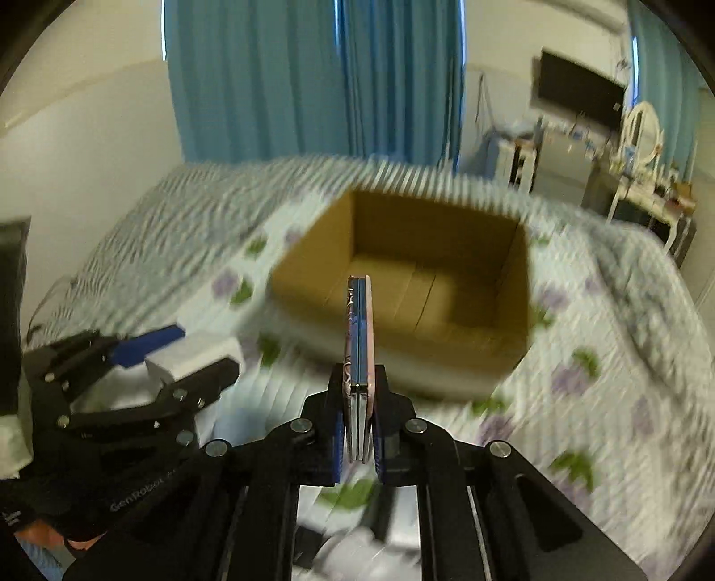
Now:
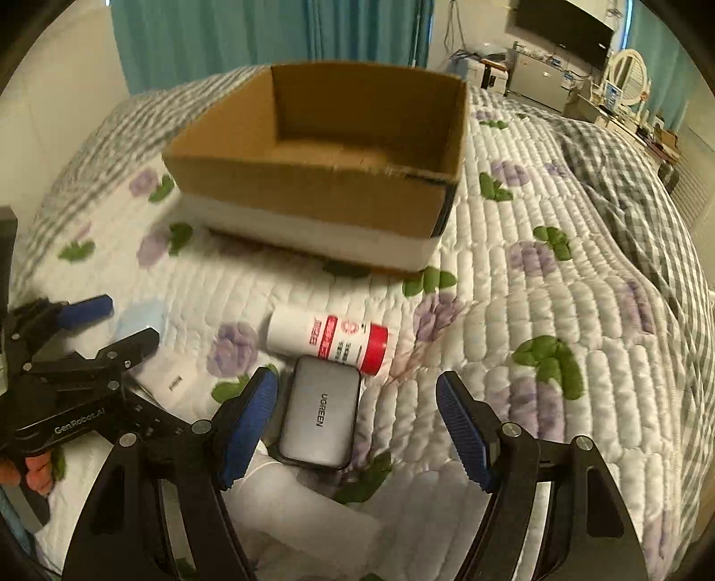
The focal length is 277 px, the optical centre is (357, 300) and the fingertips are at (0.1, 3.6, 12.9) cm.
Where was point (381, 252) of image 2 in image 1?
[455, 382]
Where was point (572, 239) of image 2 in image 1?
[602, 358]
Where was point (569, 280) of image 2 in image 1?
[598, 398]
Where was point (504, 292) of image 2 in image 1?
[549, 410]
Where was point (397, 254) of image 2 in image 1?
[467, 383]
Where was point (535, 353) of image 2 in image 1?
[571, 458]
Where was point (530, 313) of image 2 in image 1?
[569, 428]
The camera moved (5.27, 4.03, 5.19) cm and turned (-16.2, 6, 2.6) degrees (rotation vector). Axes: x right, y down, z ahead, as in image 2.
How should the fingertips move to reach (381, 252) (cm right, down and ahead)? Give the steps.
In image 1: (455, 382)
Lens distortion: too large to triangulate
Estimated depth ≈ 19.0 cm
Right of the camera = (x - centre x) * depth / focal length = (381 - 357) * 19.0 / 277 = 1.6 cm
Down from the camera = (y - centre y) * depth / focal length = (252 - 300) * 19.0 / 277 = -3.3 cm
From the fingertips = (right, down, depth) - fingertips = (1.6, -3.3, 19.0) - (0.1, 3.6, 12.9) = (1.5, -6.9, 6.1) cm
Would the fingertips close on that exact spot? no
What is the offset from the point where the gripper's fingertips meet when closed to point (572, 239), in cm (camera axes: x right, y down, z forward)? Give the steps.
In image 1: (602, 358)
Lens distortion: too large to triangulate
Estimated depth ≈ 18.2 cm
Right of the camera ≈ 18.7 cm
Down from the camera ≈ -5.3 cm
From the fingertips = (right, down, depth) - fingertips = (18.7, -5.3, 18.2) - (0.1, 3.6, 12.9) = (18.6, -8.9, 5.3) cm
Would the fingertips close on that exact spot? no
